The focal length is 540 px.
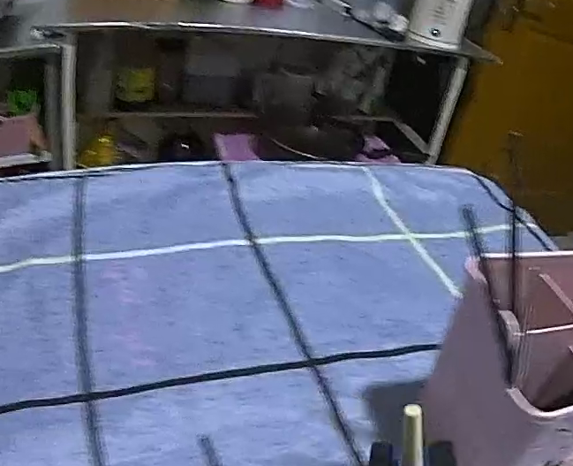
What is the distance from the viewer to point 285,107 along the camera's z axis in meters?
1.602

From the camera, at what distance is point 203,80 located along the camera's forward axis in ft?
5.029

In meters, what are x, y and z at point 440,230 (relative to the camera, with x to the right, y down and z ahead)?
(0.167, -0.004, 0.581)

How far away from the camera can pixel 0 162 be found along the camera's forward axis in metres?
1.125

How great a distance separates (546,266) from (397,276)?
193mm

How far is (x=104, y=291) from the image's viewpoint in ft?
1.400

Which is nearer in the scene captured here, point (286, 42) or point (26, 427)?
point (26, 427)

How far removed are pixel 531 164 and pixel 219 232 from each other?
1609 mm

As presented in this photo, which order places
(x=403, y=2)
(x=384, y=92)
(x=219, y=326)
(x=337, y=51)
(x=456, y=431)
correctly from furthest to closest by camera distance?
(x=384, y=92), (x=337, y=51), (x=403, y=2), (x=219, y=326), (x=456, y=431)

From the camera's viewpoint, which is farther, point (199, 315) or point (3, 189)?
point (3, 189)

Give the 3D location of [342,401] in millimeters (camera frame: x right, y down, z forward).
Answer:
(37, 117, 363)

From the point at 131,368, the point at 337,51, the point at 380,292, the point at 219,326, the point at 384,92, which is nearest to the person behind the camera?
the point at 131,368

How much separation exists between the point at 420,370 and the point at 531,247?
26.0 cm

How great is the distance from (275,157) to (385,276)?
3.282 ft

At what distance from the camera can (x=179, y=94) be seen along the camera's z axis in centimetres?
154.8

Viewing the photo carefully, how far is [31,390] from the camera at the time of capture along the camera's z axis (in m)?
0.336

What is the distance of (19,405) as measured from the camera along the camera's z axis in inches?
12.75

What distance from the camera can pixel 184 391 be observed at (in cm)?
35.5

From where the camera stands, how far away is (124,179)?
561 mm

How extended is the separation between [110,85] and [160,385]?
1.270 meters

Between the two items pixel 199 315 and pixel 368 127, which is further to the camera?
pixel 368 127

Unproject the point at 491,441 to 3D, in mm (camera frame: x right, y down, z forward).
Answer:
(112, 115, 270)

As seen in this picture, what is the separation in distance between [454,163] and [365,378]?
1434mm
